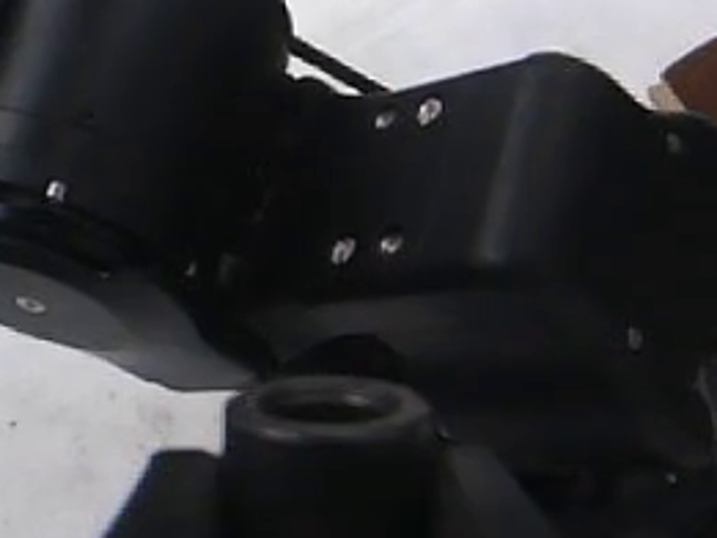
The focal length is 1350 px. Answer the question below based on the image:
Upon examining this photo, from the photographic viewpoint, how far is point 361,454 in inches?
4.18

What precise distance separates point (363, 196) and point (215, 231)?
30 mm

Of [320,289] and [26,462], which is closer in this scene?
[320,289]

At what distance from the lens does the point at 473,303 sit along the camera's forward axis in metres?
0.21

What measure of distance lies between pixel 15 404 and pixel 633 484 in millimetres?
304

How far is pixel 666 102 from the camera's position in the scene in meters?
0.43

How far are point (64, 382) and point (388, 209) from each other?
30.4 cm

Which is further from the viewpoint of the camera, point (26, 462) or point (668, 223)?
point (26, 462)

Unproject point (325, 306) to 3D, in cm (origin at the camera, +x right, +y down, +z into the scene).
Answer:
(-0.6, 0.6, 22.5)

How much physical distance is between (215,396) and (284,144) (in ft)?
0.79

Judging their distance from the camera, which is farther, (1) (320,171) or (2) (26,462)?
(2) (26,462)

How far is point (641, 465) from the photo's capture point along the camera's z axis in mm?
243

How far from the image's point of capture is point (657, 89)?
17.14 inches

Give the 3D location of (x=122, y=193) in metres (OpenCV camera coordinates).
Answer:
(-0.040, -0.013, 0.225)

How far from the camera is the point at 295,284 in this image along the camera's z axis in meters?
0.23

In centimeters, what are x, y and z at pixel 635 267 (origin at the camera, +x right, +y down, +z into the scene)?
(4.3, 0.0, 21.1)

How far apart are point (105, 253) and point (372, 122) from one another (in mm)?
51

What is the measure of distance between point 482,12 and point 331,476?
429mm

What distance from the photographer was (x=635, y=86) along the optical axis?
0.48 meters

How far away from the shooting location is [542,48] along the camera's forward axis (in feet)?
1.64

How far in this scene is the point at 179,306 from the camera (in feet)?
0.78
